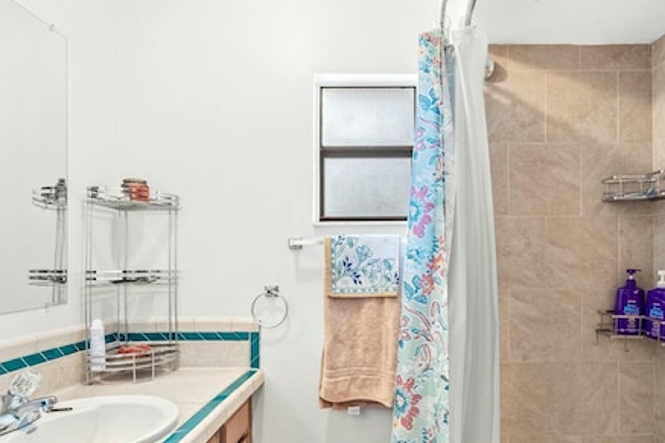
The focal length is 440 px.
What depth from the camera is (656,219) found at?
5.50 ft

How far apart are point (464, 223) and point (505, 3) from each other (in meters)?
0.85

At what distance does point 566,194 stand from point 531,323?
0.56 m

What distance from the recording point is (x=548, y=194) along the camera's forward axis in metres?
1.76

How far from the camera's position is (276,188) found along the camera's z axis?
1.98 metres

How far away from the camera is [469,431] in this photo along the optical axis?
1339 mm

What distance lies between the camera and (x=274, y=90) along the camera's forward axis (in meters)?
2.01

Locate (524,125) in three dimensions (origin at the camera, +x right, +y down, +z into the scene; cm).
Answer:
(80, -40, 180)

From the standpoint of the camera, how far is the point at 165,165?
2032 millimetres

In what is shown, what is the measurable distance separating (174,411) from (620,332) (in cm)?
163

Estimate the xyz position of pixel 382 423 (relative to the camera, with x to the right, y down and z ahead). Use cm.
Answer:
(22, 88, 185)

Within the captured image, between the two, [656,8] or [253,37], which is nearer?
[656,8]

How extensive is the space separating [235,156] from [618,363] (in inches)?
72.7

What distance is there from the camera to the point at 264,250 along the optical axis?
6.46ft

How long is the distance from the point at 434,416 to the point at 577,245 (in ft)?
3.14

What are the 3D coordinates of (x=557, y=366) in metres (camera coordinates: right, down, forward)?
(0.93, 0.60, 1.70)

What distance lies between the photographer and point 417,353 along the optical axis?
54.3 inches

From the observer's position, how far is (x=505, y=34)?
177 cm

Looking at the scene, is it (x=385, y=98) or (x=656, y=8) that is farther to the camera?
(x=385, y=98)

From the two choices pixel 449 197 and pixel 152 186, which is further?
pixel 152 186

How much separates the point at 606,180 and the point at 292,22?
58.7 inches
